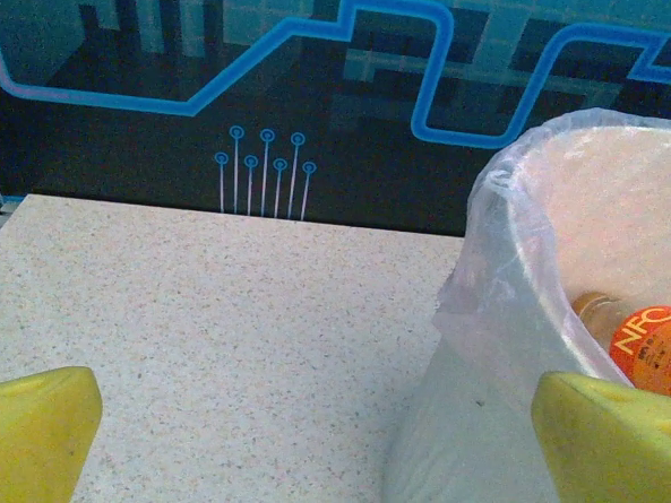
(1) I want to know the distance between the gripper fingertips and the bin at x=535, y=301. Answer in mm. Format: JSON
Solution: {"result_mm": 93}
